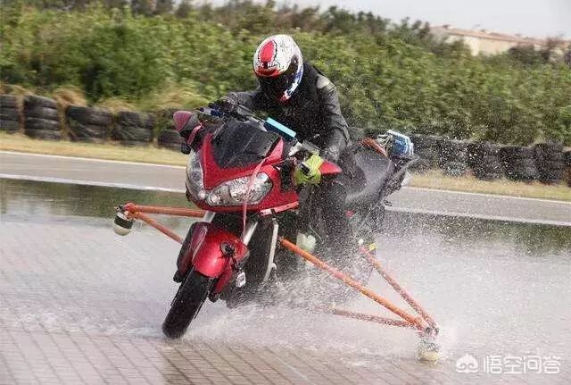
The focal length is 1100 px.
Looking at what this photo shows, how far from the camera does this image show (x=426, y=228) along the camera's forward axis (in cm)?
1384

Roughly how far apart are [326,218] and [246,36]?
2027cm

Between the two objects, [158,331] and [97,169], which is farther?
[97,169]

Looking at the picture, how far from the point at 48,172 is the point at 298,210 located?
30.2ft

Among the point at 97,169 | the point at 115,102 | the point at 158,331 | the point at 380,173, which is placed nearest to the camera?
the point at 158,331

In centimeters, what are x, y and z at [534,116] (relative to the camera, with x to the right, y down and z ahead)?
(541, -165, 2391)

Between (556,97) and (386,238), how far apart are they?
13960 millimetres

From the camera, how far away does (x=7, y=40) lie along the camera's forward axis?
23.3m

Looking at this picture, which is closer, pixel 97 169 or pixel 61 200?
pixel 61 200

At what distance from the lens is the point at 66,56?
2205 centimetres

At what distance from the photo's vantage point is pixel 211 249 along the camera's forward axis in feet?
19.9

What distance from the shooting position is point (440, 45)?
3981 cm

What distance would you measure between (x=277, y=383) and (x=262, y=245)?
3.07 feet

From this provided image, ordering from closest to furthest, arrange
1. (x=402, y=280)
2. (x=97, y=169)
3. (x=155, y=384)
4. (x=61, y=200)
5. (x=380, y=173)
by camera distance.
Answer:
(x=155, y=384) < (x=380, y=173) < (x=402, y=280) < (x=61, y=200) < (x=97, y=169)

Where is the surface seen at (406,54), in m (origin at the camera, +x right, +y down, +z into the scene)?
(2.95, -3.35, 26.91)

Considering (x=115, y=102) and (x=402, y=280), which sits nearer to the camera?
(x=402, y=280)

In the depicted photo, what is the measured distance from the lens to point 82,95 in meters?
21.2

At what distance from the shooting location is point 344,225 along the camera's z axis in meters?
7.05

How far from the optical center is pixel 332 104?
6891 mm

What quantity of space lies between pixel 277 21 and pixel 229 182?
27997mm

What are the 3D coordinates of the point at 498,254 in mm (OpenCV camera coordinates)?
(2258, 653, 11695)

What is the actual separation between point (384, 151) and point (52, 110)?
40.6ft

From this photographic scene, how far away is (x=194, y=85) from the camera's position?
23.2 metres
